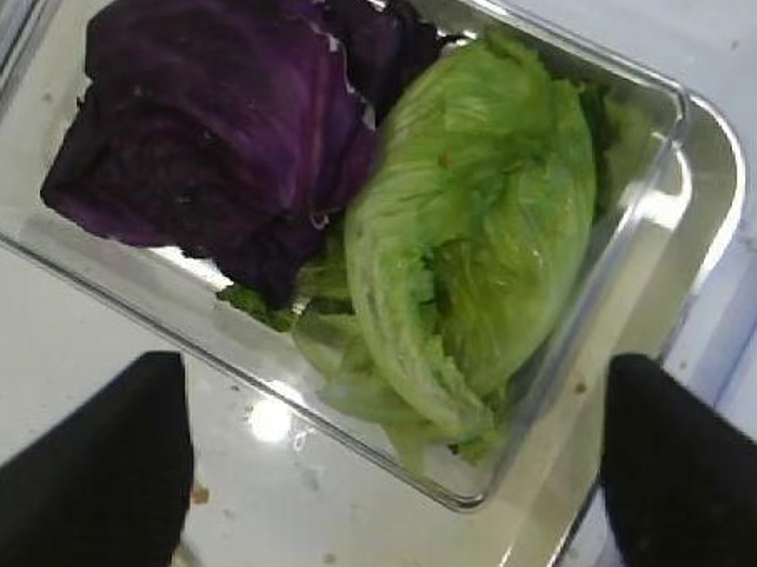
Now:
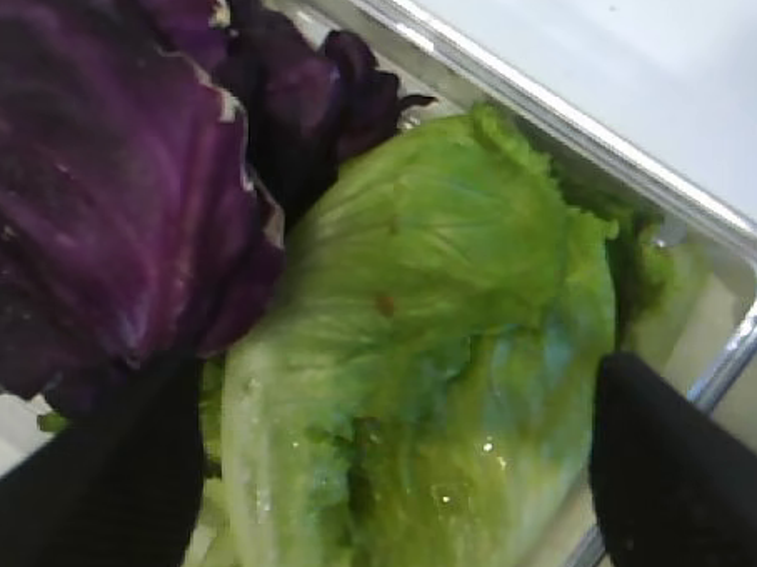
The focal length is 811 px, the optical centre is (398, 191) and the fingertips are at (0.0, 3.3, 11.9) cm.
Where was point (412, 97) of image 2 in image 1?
[446, 37]
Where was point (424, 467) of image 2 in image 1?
[482, 270]
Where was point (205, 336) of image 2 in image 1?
[332, 196]
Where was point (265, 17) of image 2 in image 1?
out of view
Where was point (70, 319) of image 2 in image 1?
[246, 193]
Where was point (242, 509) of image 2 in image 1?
[366, 310]
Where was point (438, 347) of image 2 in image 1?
[481, 183]
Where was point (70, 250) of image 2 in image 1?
[246, 143]
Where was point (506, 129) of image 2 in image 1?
[508, 38]
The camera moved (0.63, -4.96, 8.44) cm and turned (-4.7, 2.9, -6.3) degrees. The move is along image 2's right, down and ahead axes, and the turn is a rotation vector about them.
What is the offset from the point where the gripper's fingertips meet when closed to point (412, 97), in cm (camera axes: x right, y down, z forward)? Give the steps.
Match in image 1: (446, 37)
Lens distortion: small
Corrected for the turn = (446, 37) rotated by (4.7, -2.9, 6.3) degrees = (426, -29)
Shift in y = -29 - 97 = -126 px
Pixels from centre = -29 - 191 = -220 px
Depth = (focal length · move down - pixels from centre · move ahead) / shift = (811 · (-4.96) - (-220) · 8.44) / (-126) = (-4022.56 - (-1856.8)) / (-126) = -2165.76 / (-126) = 17.2 cm
Right of the camera = (x - centre x) · depth / focal length = (412 - 398) · 17.2 / 811 = 0.3 cm
Down from the camera = (y - centre y) · depth / focal length = (97 - 191) · 17.2 / 811 = -2.0 cm
Offset = (right, down, depth) - fingertips = (0.3, -2.0, 17.2) - (0.0, 3.3, 11.9) = (0.3, -5.3, 5.3) cm
Between the fingers? no
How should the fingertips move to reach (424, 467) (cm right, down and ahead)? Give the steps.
Match in image 1: (482, 270)
Lens distortion: small
Corrected for the turn = (482, 270) rotated by (4.7, -2.9, 6.3) degrees = (435, 210)
Shift in y = 210 - 467 = -257 px
Pixels from centre = 210 - 191 = 19 px
Depth = (focal length · move down - pixels from centre · move ahead) / shift = (811 · (-4.96) - 19 · 8.44) / (-257) = (-4022.56 - 160.36) / (-257) = -4182.92 / (-257) = 16.3 cm
Right of the camera = (x - centre x) · depth / focal length = (424 - 398) · 16.3 / 811 = 0.5 cm
Down from the camera = (y - centre y) · depth / focal length = (467 - 191) · 16.3 / 811 = 5.5 cm
Offset = (right, down, depth) - fingertips = (0.5, 5.5, 16.3) - (0.0, 3.3, 11.9) = (0.5, 2.2, 4.4) cm
Between the fingers? no
